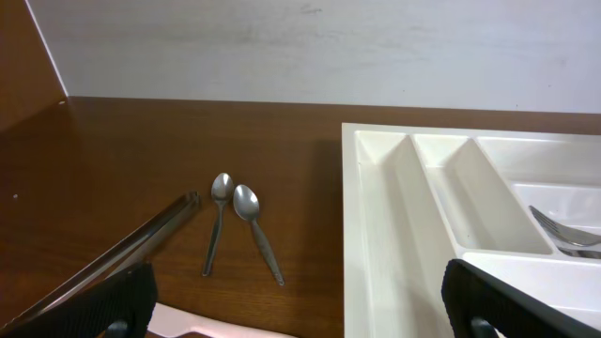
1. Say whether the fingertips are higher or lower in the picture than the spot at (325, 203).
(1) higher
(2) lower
2
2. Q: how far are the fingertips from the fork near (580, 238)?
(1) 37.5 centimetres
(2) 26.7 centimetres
1
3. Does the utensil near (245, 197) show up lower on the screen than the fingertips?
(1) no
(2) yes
1
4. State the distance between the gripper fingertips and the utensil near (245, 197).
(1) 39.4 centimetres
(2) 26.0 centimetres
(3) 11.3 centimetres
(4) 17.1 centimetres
2
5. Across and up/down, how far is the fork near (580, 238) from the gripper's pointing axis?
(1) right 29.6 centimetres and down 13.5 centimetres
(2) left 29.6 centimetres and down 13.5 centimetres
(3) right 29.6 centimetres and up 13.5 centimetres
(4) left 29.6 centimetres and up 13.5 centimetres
1
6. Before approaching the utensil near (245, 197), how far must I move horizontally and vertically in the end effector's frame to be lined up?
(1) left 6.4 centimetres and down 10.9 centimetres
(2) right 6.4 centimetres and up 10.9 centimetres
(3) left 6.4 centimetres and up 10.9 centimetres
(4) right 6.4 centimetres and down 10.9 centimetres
1
